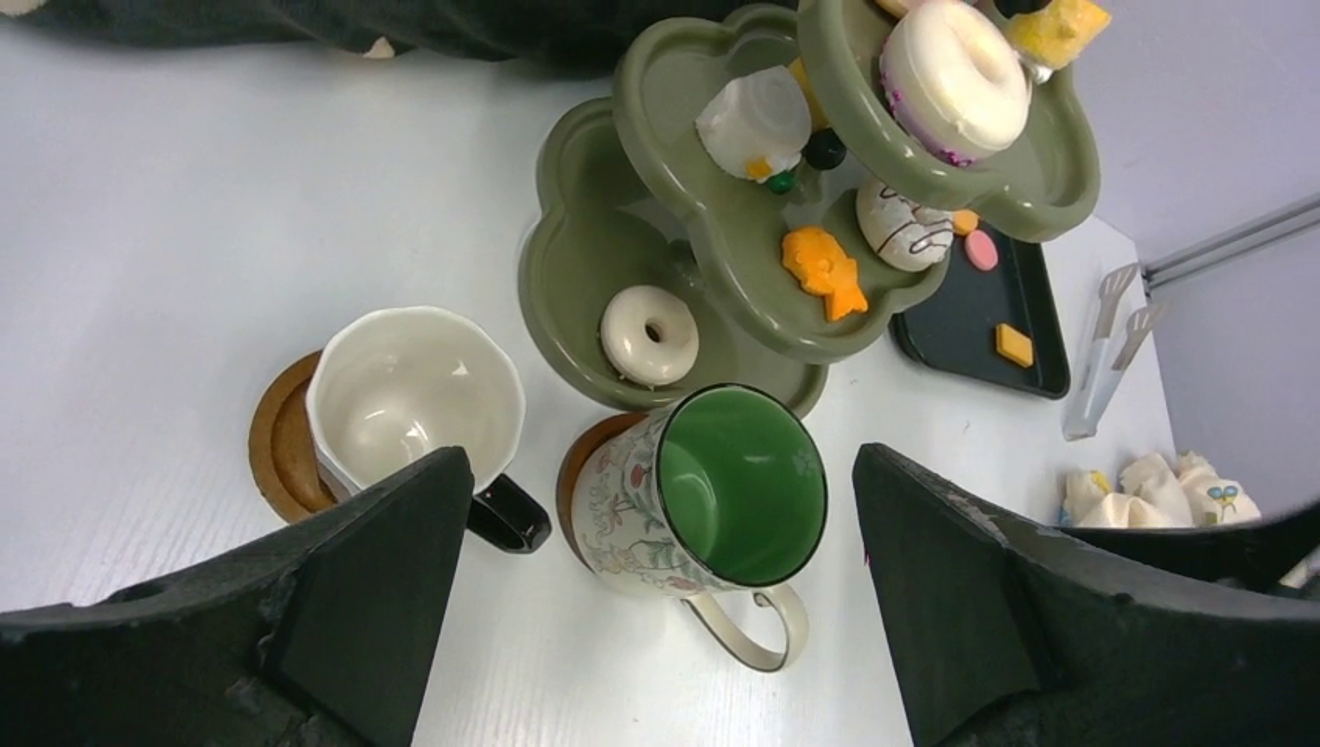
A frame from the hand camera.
Input: If you faced the camera, which of your ears, right or left, would be nearer to the brown saucer @ (282, 458)?
Output: right
Input: Explaining to a person looking back at the camera: is the white donut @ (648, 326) on their left or right relative to the white cup?
Output: left
Input: Sweeping the white donut closer to the white cup: fingers go on which side of the white donut, right or left, in the camera view?
Output: right
